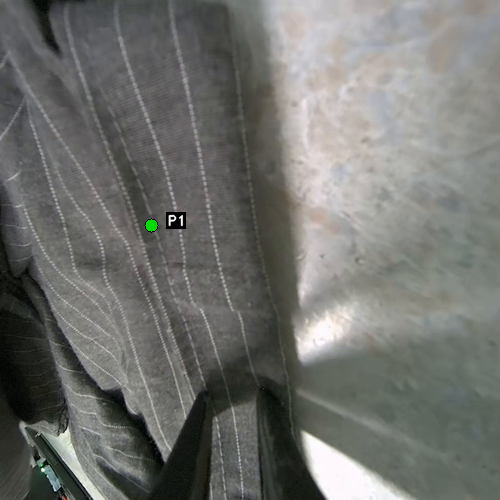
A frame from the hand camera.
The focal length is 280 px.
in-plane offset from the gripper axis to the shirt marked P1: 2 cm to the left, then 6 cm up
